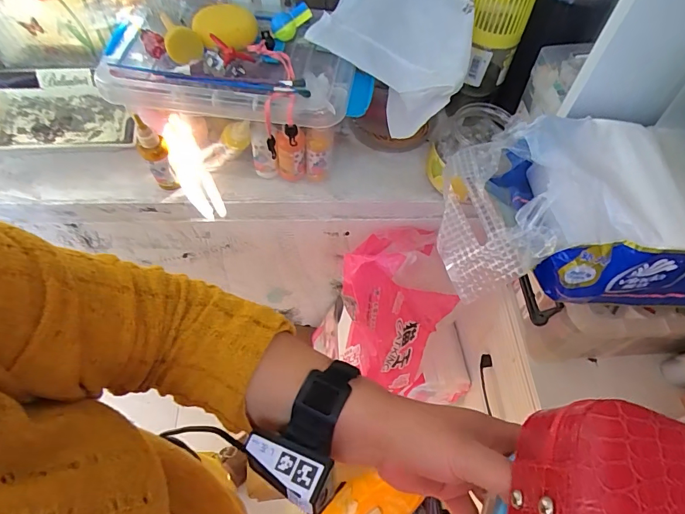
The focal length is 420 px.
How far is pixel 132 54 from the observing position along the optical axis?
0.541 m

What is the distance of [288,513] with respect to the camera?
134.8 centimetres

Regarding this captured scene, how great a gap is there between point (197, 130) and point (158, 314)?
1.026 ft

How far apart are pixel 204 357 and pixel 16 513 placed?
144 mm

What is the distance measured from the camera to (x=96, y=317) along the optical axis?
280 mm

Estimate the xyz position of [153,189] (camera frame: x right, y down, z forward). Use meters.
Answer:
(-0.260, -0.093, 0.581)

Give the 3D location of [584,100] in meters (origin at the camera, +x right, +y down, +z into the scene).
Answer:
(0.254, -0.164, 0.424)

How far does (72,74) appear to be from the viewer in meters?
0.660

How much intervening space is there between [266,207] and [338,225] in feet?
0.354

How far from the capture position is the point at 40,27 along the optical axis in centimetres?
61.5

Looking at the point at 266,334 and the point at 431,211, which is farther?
the point at 431,211

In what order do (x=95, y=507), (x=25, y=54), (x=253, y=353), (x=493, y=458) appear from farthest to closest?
(x=25, y=54)
(x=253, y=353)
(x=493, y=458)
(x=95, y=507)

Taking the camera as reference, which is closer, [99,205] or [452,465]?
[452,465]

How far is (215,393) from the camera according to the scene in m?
0.325

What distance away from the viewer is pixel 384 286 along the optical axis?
0.525 m

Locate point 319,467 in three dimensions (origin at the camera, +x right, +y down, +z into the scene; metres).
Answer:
(-0.016, 0.145, 0.289)

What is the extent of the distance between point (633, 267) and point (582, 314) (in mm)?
77

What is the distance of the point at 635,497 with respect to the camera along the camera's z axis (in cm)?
18.3

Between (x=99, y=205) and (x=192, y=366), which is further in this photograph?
(x=99, y=205)

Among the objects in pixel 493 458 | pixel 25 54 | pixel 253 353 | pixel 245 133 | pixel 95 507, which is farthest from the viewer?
pixel 25 54

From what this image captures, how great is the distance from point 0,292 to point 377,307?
38.5cm

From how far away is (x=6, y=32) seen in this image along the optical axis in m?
0.628

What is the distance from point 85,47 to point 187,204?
0.298m
